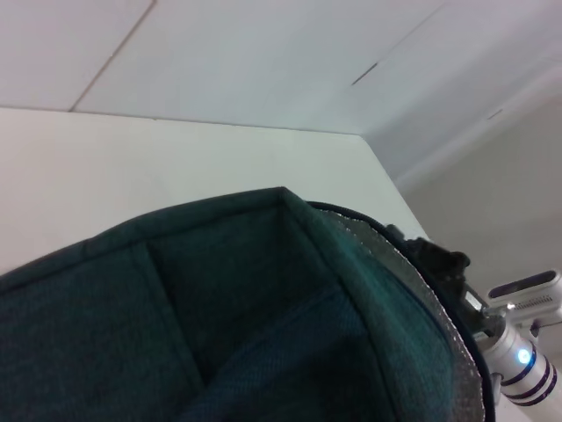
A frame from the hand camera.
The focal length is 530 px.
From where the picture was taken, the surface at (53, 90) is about 437 mm away.
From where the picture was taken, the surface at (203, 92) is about 550 mm away.
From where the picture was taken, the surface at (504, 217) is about 1549 mm away.
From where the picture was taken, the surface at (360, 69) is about 677 mm away.
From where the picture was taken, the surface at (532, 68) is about 1043 mm away.
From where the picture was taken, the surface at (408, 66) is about 744 mm away.
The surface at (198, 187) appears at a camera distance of 550 mm.
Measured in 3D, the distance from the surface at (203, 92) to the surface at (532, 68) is 769 mm.
